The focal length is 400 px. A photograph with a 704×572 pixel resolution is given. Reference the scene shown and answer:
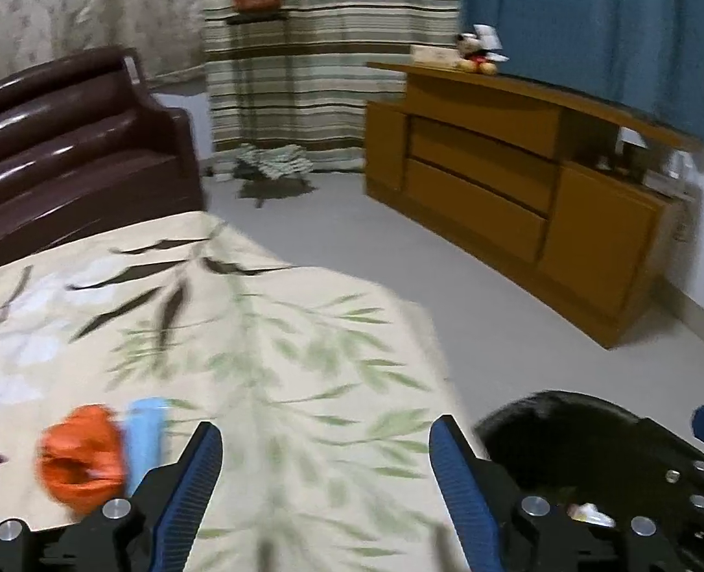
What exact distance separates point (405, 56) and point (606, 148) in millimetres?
1172

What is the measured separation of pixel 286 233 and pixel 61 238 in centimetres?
95.1

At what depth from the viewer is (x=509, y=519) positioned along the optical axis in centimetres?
6.8

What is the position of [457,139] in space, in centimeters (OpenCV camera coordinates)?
(38.3, -53.3, 134.3)

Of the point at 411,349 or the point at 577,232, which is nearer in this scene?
the point at 411,349

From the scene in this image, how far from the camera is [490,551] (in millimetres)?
63

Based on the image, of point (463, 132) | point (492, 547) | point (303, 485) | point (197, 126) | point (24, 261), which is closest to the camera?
point (492, 547)

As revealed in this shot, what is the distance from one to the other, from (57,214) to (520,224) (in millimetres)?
1709

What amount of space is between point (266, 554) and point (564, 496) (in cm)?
33.9

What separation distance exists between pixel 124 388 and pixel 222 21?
7.446 ft

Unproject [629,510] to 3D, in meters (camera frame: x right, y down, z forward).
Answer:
(0.276, 0.204, 0.270)

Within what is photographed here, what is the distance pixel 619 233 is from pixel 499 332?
0.475 metres

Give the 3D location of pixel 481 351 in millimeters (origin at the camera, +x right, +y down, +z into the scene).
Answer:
(369, 178, 1080)

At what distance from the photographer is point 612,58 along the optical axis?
1123mm

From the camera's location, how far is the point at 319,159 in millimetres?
2150

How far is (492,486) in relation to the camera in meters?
0.079

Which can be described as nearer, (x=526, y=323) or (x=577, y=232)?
(x=577, y=232)

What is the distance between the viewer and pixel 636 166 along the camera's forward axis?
1014 mm

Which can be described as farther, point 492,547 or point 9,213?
point 9,213

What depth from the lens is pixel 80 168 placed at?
154.1 cm

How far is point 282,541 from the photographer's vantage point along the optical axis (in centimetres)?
13.5

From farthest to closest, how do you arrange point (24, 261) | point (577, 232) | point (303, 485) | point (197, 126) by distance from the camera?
point (197, 126) → point (577, 232) → point (24, 261) → point (303, 485)

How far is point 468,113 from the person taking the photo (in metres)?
1.225
